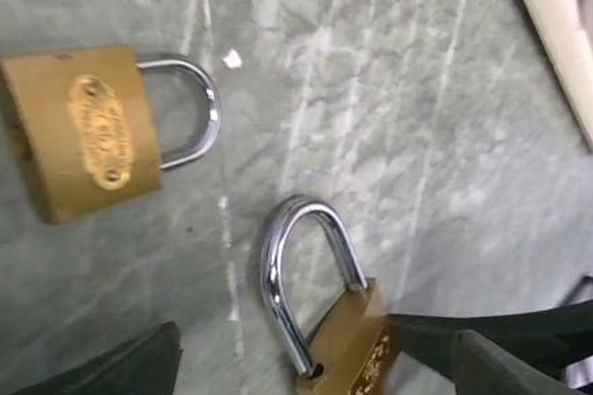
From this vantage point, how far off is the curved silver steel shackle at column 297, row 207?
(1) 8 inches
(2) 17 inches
1
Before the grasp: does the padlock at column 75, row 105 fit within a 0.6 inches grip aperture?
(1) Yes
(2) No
2
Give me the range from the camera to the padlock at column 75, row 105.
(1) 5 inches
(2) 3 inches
1
